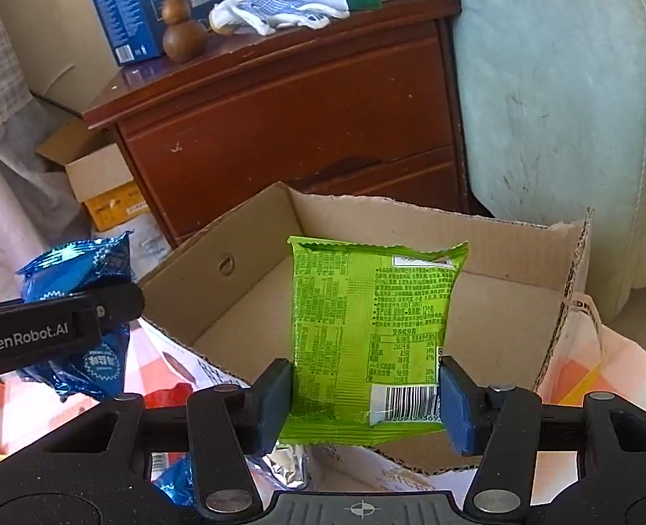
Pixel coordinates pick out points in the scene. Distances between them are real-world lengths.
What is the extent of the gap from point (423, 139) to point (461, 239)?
324mm

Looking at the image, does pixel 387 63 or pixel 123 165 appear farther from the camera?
pixel 123 165

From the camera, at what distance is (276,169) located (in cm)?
60.2

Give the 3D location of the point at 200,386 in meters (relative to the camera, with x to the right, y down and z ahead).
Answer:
(-0.093, 0.092, 0.327)

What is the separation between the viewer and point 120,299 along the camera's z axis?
183mm

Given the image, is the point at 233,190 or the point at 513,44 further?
the point at 233,190

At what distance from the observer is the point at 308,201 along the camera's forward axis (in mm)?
430

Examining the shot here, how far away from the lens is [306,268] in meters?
0.153

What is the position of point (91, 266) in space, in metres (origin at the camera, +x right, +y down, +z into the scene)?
(-0.106, 0.002, 0.191)

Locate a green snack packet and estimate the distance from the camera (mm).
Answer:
[372, 324], 141 mm

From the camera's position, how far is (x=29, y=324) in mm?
126

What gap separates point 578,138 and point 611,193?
6.0 cm

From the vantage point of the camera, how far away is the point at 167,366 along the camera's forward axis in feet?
1.236

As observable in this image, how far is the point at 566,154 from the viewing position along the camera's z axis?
0.392m

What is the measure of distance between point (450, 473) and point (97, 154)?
2.268 ft

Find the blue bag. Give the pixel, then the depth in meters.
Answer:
(75, 263), 0.192 meters

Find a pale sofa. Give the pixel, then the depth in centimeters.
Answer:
(608, 79), 29.7 centimeters

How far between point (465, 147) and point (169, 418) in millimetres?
641

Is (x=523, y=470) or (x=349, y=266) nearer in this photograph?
(x=523, y=470)

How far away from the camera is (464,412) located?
9.6 centimetres
